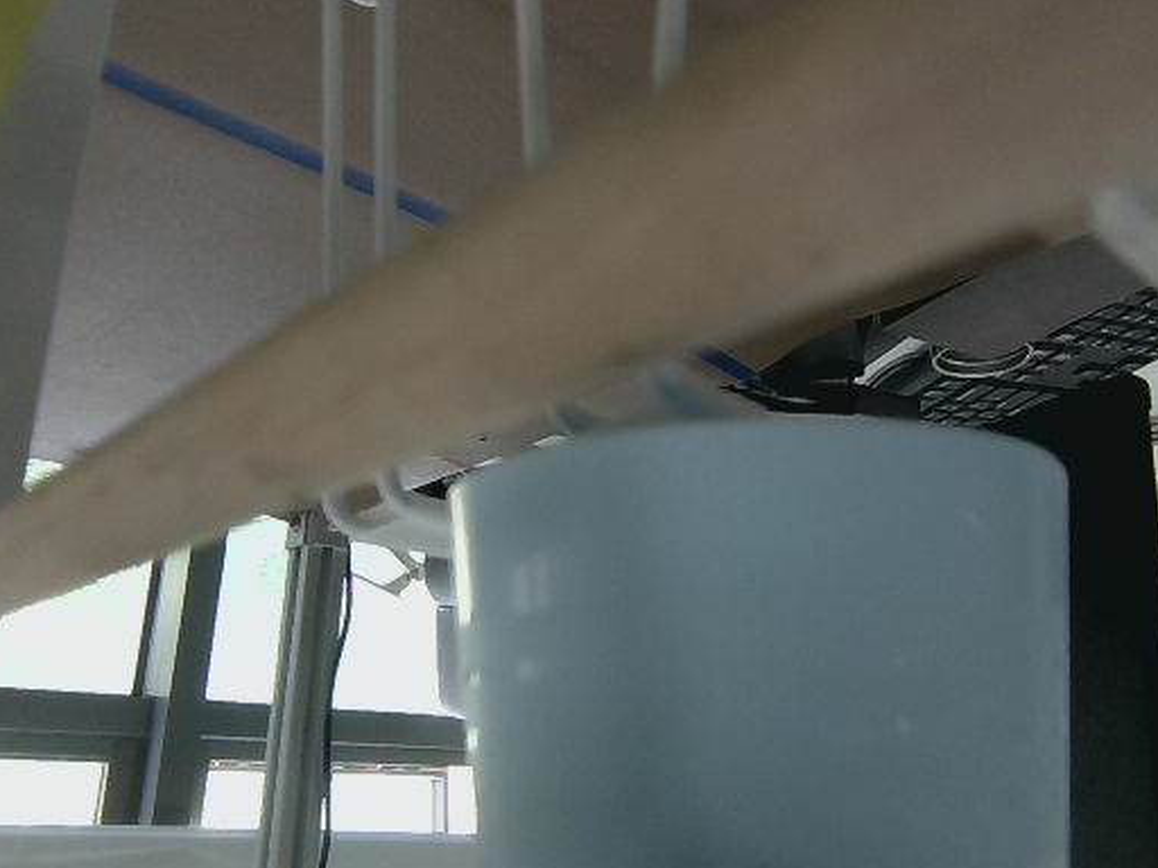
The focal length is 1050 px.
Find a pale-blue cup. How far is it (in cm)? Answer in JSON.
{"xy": [770, 722], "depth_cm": 10.1}
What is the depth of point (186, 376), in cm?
50.7
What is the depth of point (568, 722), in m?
0.108
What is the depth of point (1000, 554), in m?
0.113
